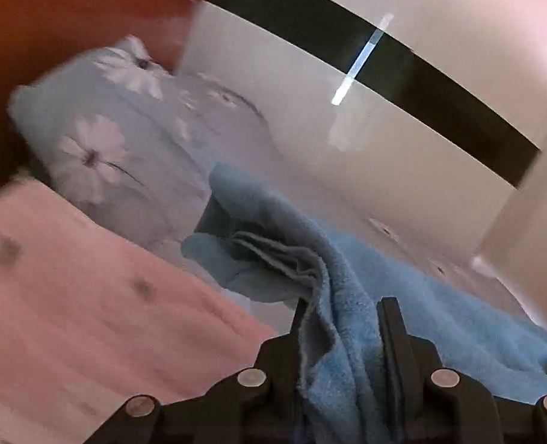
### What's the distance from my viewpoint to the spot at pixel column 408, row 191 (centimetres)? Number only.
192.1

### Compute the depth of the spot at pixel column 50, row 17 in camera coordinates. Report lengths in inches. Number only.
20.9

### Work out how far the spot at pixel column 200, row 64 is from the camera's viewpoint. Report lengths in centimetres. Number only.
170.9

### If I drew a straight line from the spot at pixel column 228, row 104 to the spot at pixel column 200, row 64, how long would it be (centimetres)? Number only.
55.5

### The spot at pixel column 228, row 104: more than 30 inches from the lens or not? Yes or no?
Yes

